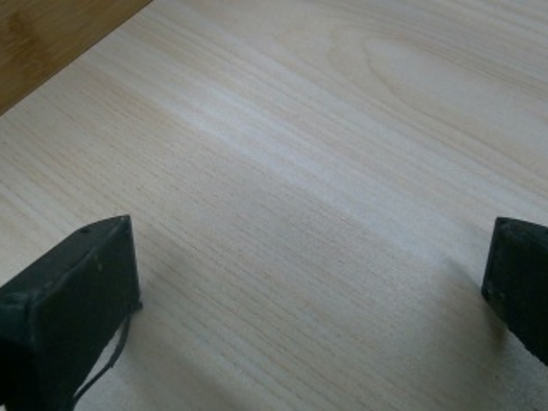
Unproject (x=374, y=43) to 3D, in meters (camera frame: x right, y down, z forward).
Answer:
(0.047, -0.076, 0.174)

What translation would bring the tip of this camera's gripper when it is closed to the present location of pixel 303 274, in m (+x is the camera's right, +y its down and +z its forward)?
(0.001, 0.017, 0.014)

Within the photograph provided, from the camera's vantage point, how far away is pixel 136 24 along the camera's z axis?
185mm

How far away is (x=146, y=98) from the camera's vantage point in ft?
0.536

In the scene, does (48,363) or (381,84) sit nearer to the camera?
(48,363)

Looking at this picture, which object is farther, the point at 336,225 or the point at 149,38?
the point at 149,38

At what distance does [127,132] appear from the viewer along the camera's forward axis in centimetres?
15.5

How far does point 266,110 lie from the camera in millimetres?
158

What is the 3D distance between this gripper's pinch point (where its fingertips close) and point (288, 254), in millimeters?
21

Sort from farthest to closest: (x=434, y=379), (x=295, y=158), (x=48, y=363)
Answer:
(x=295, y=158), (x=434, y=379), (x=48, y=363)

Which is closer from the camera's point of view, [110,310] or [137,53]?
[110,310]

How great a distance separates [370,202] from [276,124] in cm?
5.1

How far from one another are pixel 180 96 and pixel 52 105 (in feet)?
0.188

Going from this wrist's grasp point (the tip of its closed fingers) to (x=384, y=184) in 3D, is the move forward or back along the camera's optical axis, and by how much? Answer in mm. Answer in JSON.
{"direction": "forward", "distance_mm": 28}

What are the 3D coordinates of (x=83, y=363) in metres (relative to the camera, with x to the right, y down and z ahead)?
(-0.037, 0.031, 0.072)

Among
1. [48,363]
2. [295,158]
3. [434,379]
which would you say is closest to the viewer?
[48,363]

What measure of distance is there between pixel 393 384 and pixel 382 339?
0.013 metres

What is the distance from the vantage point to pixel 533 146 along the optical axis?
145mm

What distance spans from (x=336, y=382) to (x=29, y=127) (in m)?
0.158

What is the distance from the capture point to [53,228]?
13.7 centimetres

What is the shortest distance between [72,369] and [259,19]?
0.171 metres

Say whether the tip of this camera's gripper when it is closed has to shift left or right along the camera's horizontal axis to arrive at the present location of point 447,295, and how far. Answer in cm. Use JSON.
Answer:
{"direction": "right", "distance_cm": 4.8}

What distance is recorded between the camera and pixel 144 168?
147mm

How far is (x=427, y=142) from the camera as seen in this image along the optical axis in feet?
0.484

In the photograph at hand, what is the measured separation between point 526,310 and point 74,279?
0.091 m

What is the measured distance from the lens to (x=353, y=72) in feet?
0.544

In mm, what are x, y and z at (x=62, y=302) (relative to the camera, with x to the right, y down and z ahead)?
(-36, 17, 64)
